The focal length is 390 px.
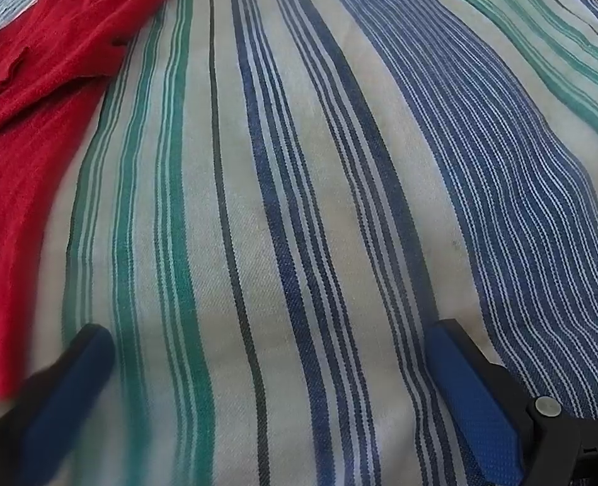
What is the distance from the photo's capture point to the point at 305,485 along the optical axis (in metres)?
0.081

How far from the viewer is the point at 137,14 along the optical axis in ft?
0.633

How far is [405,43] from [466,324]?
4.75 inches

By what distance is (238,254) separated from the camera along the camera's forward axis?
0.371 ft

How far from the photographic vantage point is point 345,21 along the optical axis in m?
0.161

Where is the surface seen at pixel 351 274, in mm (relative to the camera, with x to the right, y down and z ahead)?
(15, 9, 108)

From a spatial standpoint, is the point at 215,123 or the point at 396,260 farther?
the point at 215,123

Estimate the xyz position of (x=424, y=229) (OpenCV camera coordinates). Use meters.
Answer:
(0.037, -0.004, 0.112)

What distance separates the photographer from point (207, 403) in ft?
0.308

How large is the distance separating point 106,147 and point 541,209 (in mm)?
164

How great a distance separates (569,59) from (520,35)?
0.088ft

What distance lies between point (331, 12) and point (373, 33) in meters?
0.028

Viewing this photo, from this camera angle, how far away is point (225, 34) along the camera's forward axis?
0.171 m

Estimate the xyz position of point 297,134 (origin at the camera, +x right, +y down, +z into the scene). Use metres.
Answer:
(0.000, -0.038, 0.133)

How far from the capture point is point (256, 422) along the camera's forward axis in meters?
0.090

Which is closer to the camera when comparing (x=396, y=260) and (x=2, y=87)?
(x=396, y=260)

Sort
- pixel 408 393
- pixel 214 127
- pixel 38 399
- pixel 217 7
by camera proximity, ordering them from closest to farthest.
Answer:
pixel 38 399, pixel 408 393, pixel 214 127, pixel 217 7

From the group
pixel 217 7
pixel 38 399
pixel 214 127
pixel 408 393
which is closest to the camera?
pixel 38 399

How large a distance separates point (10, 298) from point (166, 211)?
0.067 meters

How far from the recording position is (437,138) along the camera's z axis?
4.94 inches

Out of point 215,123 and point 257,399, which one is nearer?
point 257,399

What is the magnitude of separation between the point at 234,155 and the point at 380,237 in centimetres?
5.8

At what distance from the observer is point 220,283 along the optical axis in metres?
0.109
